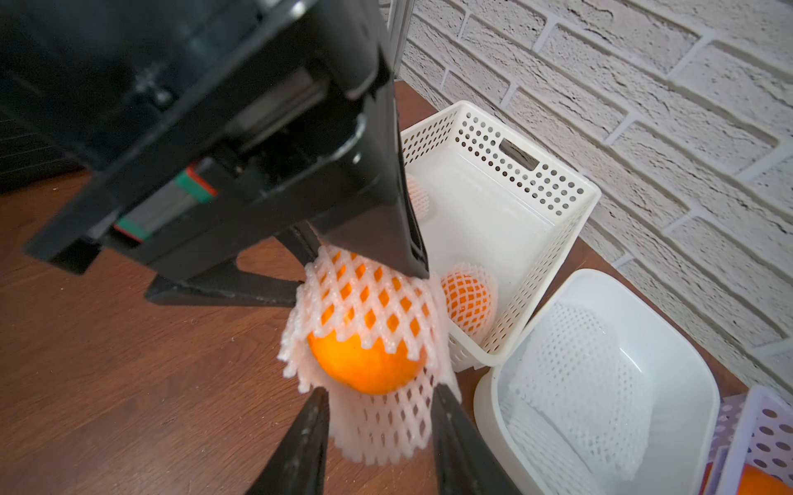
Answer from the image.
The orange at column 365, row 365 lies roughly 13 mm from the fingertips.
